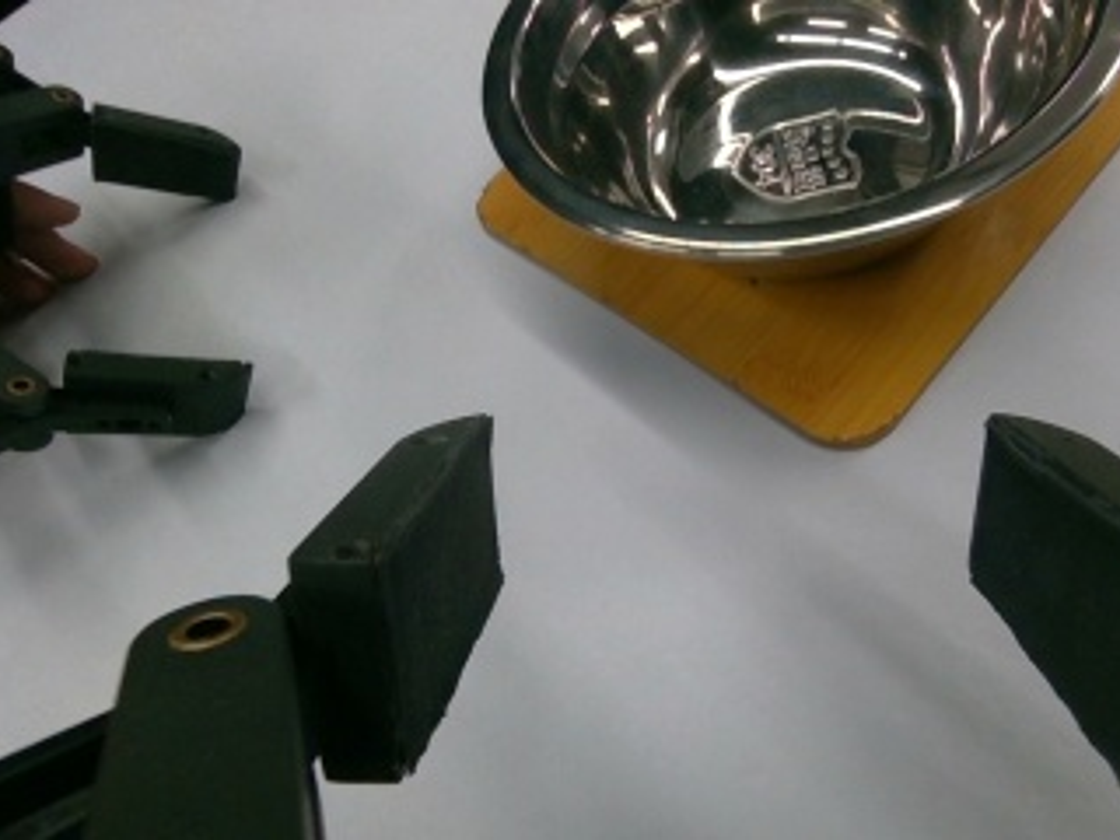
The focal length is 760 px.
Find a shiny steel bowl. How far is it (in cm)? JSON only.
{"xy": [750, 131], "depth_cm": 20.7}
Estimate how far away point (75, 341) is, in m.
0.248
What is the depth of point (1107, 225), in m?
0.175
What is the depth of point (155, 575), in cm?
19.6
